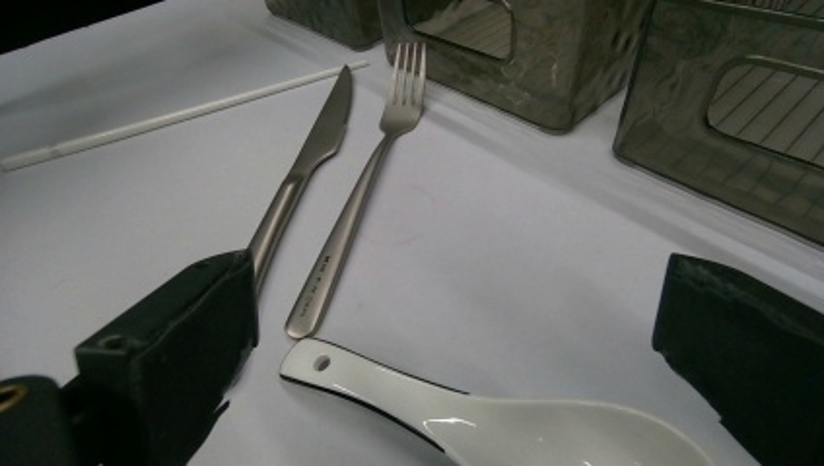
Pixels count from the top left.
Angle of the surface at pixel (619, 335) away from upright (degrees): 90
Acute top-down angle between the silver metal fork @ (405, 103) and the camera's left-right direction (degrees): 78
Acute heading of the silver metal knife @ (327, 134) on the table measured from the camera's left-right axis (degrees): 80
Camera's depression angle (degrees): 47
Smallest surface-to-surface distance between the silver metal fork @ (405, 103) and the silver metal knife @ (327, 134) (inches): 0.7
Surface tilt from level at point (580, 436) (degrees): 16
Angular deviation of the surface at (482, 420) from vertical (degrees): 72
